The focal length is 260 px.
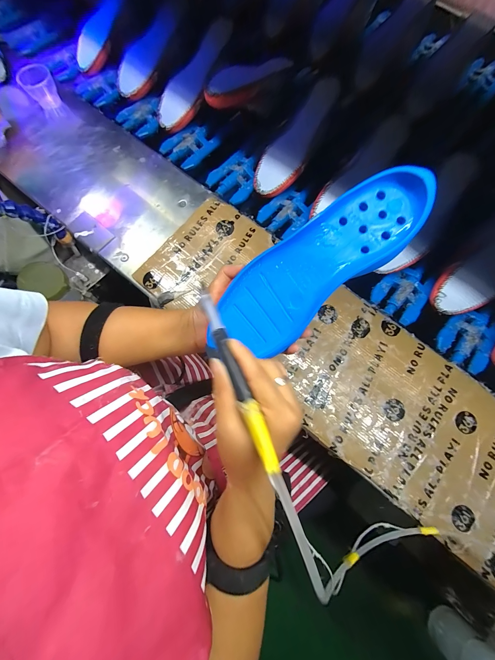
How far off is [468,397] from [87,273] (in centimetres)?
72.2

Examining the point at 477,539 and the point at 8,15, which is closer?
the point at 477,539

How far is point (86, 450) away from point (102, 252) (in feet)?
1.342

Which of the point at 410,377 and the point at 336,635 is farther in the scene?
the point at 336,635

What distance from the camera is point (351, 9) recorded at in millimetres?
648

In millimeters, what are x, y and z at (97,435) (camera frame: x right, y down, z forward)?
(-106, 75, 183)

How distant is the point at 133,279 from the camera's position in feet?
1.505

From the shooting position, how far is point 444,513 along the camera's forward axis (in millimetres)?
372

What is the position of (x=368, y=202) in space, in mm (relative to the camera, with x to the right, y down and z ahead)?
(127, -133, 270)

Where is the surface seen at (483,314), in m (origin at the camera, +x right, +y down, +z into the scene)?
(0.441, -0.030, 0.483)

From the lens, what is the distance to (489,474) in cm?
38.6

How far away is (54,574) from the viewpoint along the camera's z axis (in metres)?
0.132

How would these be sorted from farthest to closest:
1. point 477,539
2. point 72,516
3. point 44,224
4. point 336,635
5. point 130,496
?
point 336,635, point 44,224, point 477,539, point 130,496, point 72,516

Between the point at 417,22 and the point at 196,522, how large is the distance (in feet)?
3.562

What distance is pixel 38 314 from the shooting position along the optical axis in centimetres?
24.6

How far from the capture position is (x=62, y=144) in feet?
1.767

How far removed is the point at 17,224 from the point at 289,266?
28.36 inches

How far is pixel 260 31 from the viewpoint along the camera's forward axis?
2.288 feet

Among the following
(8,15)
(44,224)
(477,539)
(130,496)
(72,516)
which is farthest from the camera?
(8,15)

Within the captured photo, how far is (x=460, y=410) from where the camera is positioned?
16.04 inches

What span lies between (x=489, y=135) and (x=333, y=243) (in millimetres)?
726

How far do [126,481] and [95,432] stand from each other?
1.62 inches

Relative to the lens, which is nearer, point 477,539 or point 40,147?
point 477,539
